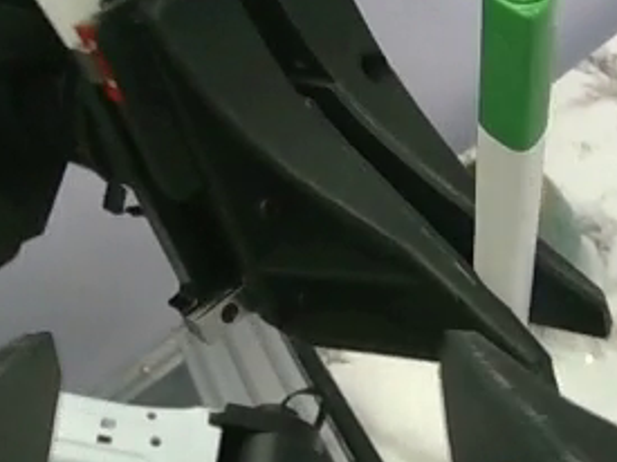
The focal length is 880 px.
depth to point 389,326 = 0.214 meters
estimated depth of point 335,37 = 0.210 meters
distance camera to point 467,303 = 0.193 meters
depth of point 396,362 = 0.688 meters
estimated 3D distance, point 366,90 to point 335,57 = 0.011 meters
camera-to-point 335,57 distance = 0.209 meters
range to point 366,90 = 0.210 meters
